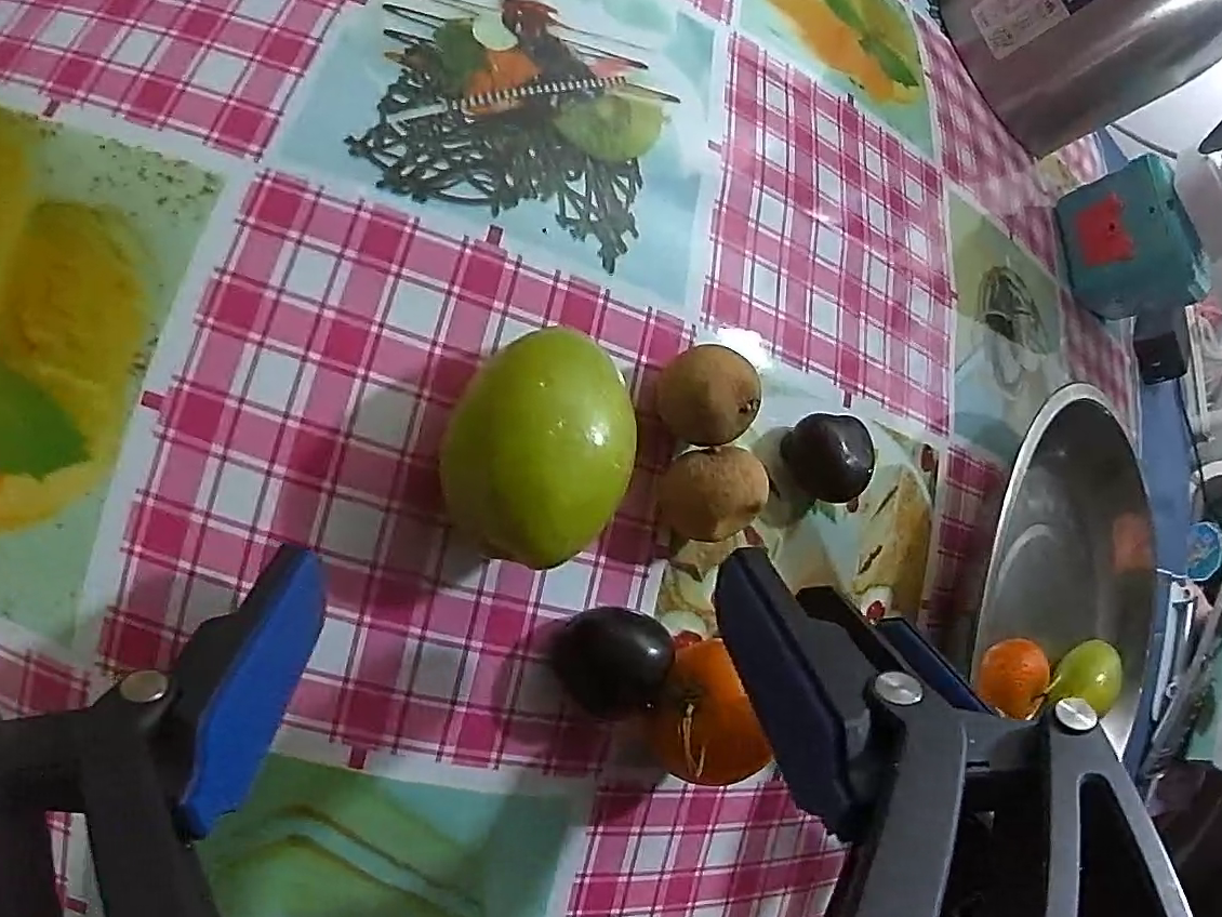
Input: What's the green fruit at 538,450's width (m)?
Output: The green fruit at 538,450: about 0.037 m.
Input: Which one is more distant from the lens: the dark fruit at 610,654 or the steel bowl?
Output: It's the steel bowl.
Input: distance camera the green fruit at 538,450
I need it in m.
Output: Its depth is about 0.120 m.
